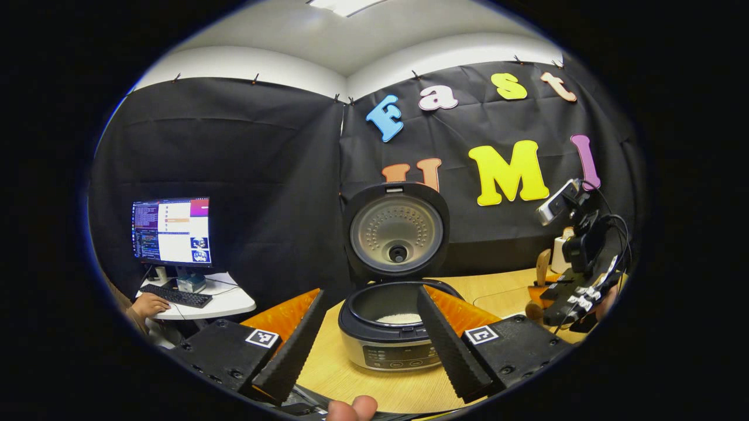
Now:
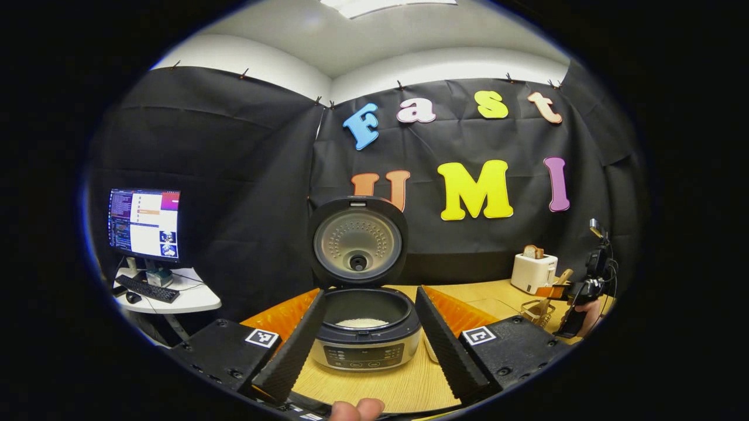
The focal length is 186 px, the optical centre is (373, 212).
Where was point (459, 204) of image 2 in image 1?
[495, 188]
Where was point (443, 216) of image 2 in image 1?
[480, 202]
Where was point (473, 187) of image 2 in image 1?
[507, 169]
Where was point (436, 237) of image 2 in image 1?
[474, 224]
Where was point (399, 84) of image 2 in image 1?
[414, 74]
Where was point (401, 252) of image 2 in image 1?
[443, 239]
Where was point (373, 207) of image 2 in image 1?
[411, 192]
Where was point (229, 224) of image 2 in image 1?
[261, 226]
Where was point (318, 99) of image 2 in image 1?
[336, 97]
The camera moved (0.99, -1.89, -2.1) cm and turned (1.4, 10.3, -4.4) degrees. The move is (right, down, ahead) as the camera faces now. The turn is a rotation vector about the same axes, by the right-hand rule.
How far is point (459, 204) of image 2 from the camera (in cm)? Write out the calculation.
In image 1: (495, 188)
Lens distortion: too large to triangulate
Depth ≈ 73.9 cm
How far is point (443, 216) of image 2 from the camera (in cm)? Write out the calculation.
In image 1: (480, 202)
Lens distortion: too large to triangulate
Depth ≈ 77.1 cm
